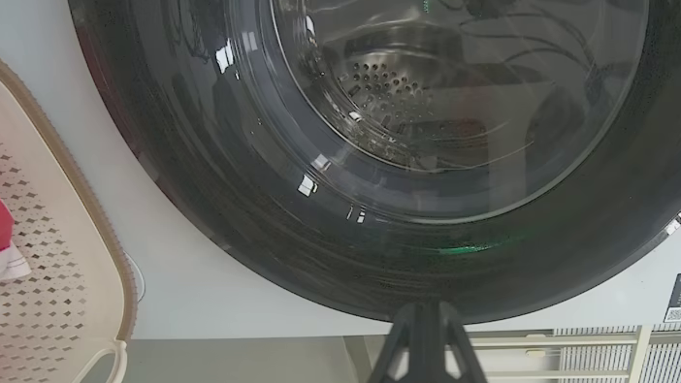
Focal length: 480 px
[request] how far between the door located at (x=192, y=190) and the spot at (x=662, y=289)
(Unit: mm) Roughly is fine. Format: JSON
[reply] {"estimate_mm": 446}
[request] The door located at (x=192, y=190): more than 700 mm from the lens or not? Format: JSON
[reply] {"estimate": false}
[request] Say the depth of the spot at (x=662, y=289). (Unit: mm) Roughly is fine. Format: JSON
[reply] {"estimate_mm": 418}
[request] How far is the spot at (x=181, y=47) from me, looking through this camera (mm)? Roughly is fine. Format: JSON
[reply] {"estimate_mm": 381}
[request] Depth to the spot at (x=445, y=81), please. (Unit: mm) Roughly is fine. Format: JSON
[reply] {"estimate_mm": 403}
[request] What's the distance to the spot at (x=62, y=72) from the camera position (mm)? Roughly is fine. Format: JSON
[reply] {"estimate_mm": 436}
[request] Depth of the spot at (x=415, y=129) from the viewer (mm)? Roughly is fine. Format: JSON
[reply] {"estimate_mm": 426}
